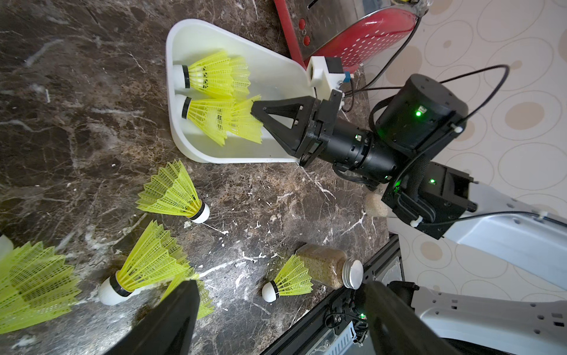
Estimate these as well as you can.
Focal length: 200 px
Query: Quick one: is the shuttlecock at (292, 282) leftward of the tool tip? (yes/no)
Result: no
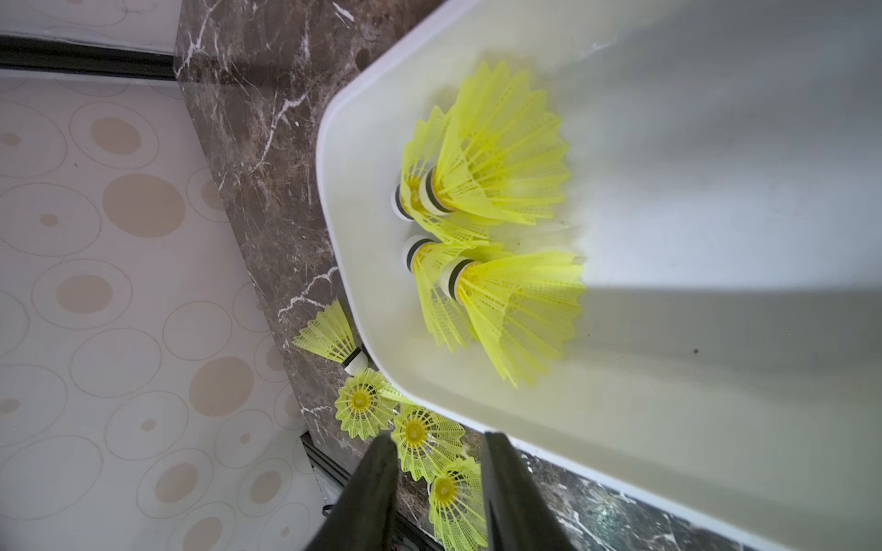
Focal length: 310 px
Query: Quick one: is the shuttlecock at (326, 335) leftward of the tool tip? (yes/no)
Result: yes
